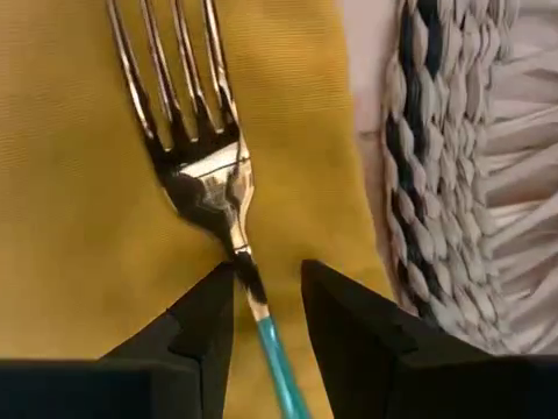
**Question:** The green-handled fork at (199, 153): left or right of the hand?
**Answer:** That's left.

